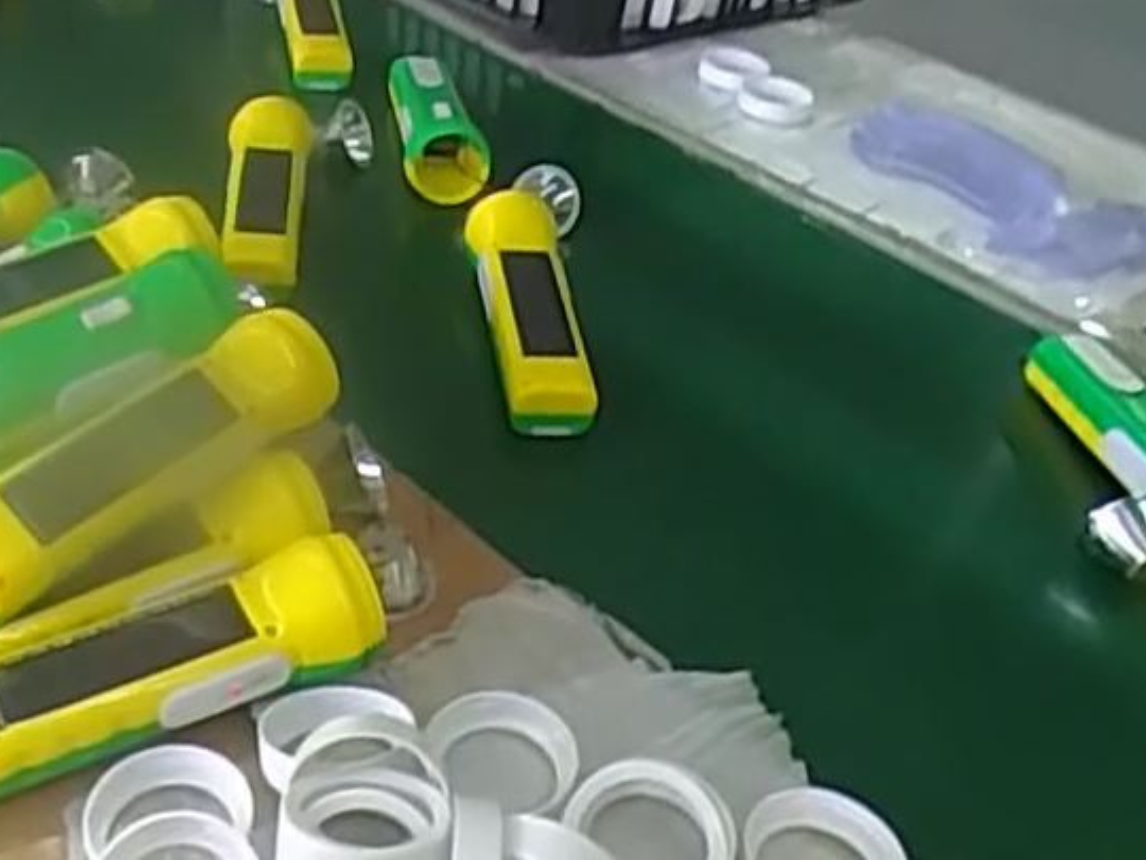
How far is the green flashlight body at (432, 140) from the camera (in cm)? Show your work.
Edges: (426, 55), (455, 206)
Real size ~ 10.2 cm
Size in the image = sqrt((455 - 426)**2 + (206 - 55)**2) = 154 px
Focal length ~ 1360 px
Distance = focal length * real size / size in the image = 1360 * 10.2 / 154 = 90.1 cm
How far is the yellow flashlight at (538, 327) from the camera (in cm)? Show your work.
Edges: (501, 189), (563, 437)
Real size ~ 13.4 cm
Size in the image = sqrt((563 - 501)**2 + (437 - 189)**2) = 256 px
Distance = focal length * real size / size in the image = 1360 * 13.4 / 256 = 71.2 cm
